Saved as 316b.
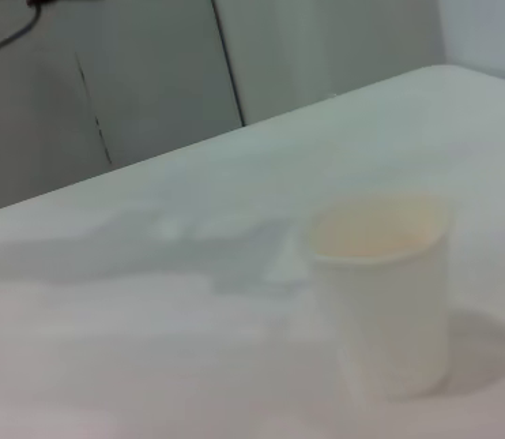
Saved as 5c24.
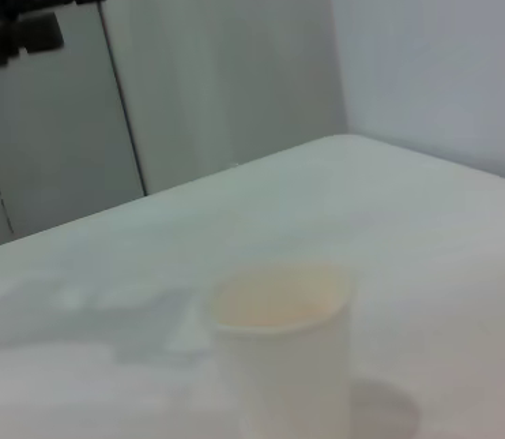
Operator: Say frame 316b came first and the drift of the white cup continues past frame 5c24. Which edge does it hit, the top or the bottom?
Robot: the bottom
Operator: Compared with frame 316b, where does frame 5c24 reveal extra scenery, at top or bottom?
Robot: top
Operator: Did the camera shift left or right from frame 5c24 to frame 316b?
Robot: left
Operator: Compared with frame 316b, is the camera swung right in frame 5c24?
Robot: yes
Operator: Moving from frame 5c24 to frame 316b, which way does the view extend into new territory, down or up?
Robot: down
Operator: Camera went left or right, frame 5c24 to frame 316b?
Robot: left
